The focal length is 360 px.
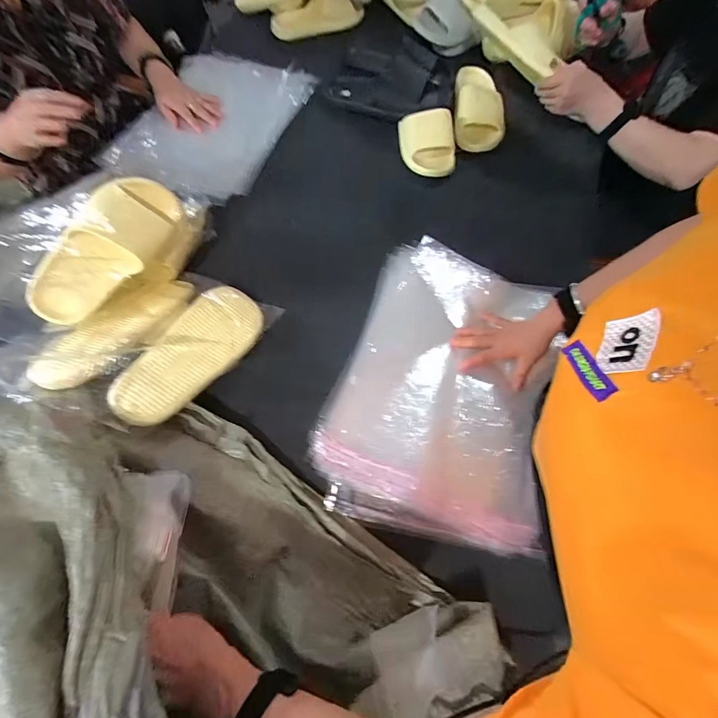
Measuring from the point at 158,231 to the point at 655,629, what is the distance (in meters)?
0.651

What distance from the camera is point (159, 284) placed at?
0.638m

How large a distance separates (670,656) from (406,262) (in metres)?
0.557

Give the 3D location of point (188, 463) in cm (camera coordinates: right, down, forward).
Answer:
(-23.1, 14.2, 49.1)

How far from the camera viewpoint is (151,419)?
47.7 centimetres

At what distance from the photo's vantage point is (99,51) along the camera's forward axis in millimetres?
890

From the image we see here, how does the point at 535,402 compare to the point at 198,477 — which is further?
the point at 535,402

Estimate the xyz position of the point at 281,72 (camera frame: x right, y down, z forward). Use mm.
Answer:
(-186, -687, 866)

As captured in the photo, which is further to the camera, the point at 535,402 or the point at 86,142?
the point at 86,142

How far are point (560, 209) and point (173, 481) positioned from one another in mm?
915

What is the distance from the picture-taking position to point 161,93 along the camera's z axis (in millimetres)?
833

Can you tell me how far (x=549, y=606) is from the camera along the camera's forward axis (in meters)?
0.476

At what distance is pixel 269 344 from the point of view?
58.9cm

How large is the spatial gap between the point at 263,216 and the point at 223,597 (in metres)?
0.694

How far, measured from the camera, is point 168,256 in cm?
57.8

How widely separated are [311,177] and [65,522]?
78.5cm

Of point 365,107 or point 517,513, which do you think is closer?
point 517,513

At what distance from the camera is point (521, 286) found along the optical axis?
2.033 ft

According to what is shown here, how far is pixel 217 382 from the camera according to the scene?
560 millimetres

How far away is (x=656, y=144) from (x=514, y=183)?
263 mm

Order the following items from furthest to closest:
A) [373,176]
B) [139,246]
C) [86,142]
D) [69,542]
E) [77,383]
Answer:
1. [86,142]
2. [373,176]
3. [139,246]
4. [77,383]
5. [69,542]

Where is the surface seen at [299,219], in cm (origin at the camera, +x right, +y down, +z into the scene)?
(-13.7, -32.1, 83.5)

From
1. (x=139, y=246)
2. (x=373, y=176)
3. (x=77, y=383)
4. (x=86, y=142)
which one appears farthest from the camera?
(x=86, y=142)
